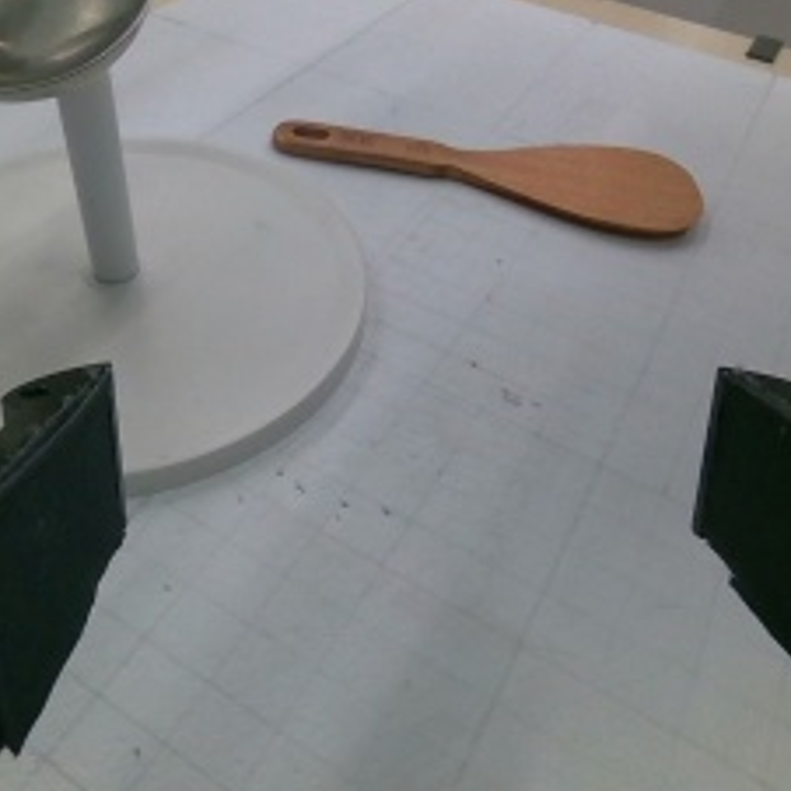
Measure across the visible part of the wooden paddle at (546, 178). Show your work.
Physical size ≈ 22.1 cm
Edges: (273, 140), (703, 201)
Size in the image = √((703 - 273)² + (201 - 140)²) = 434 px
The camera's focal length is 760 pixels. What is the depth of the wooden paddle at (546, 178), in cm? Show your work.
Distance = focal length × physical size / size in the image = 760 × 22.1 / 434 = 38.7 cm
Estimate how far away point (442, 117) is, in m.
0.439
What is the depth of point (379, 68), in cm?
47.4
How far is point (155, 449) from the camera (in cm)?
25.4
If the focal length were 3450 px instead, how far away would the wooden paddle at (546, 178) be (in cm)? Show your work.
Distance = focal length × physical size / size in the image = 3450 × 22.1 / 434 = 175.7 cm
